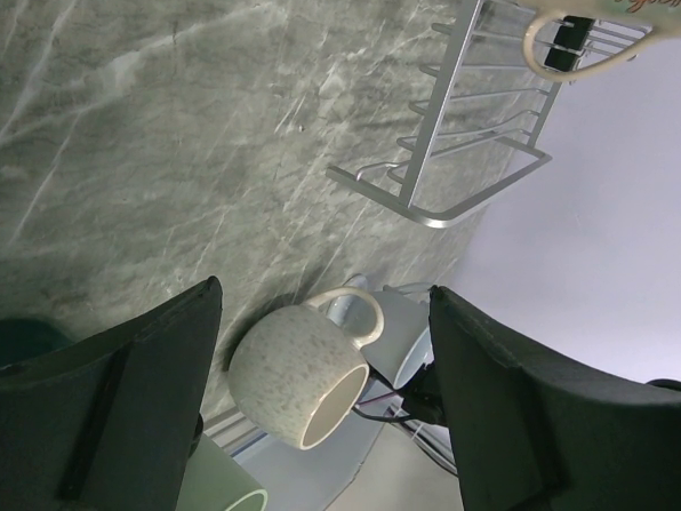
To avoid the cup, does the gripper go right or left?
a: left
b: right
b
Will the fingertips stop short of the cup if the gripper is pushed forward 3cm?
a: Yes
b: No
a
